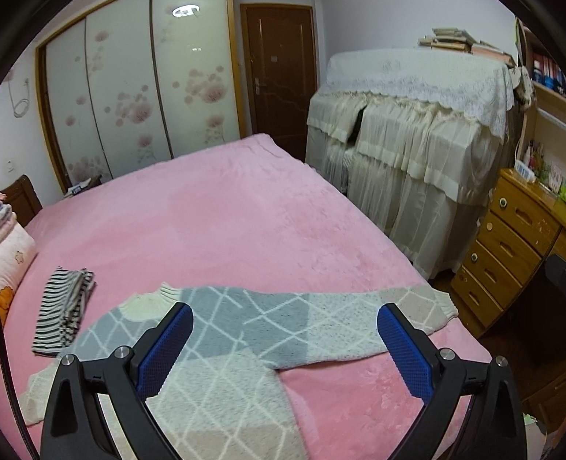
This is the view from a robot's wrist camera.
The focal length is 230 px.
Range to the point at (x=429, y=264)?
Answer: roughly 91.3 centimetres
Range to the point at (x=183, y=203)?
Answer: roughly 80.2 centimetres
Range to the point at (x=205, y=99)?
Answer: roughly 174.8 centimetres
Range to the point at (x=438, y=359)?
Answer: roughly 5.9 centimetres
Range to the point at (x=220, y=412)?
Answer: roughly 25.1 centimetres
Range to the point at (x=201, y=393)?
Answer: roughly 27.5 centimetres
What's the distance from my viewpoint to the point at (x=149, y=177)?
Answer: roughly 114.2 centimetres
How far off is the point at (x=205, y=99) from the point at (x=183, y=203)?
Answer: roughly 149.7 centimetres
